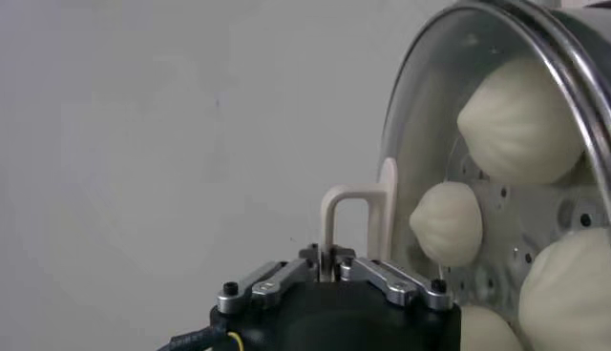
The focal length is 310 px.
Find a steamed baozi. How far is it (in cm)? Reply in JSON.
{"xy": [520, 118], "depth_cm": 16.4}
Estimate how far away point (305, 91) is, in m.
0.527
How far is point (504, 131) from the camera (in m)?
0.170
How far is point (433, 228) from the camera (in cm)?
27.0
